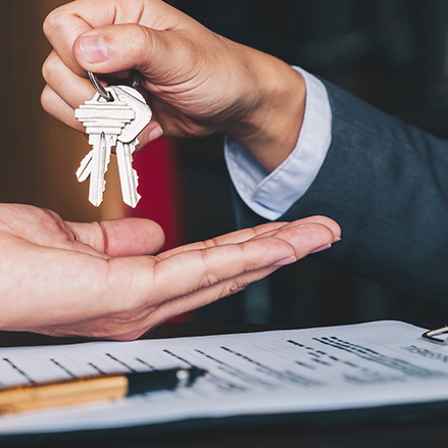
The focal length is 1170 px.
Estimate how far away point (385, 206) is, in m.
0.694
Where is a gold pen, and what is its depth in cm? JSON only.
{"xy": [35, 395], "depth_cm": 43.6}
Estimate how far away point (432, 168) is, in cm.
72.2
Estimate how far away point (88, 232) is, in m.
0.642
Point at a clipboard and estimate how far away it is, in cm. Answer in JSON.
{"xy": [222, 398], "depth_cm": 44.0}
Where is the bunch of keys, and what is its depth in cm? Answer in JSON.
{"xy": [110, 133], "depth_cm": 59.8}
